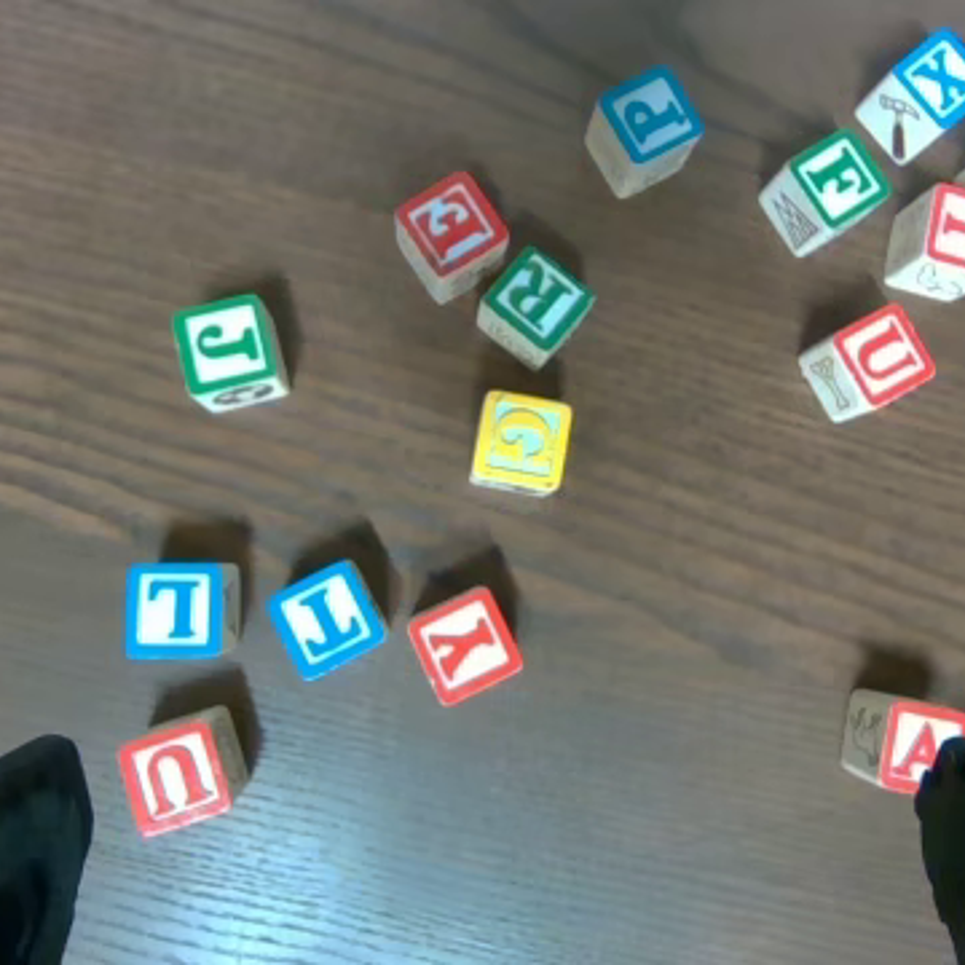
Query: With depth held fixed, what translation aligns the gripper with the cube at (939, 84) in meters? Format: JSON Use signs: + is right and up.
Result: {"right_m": 0.163, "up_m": 0.064}
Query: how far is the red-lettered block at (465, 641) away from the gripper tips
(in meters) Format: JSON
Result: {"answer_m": 0.192}
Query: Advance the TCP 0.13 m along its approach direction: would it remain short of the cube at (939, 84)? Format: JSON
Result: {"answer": true}
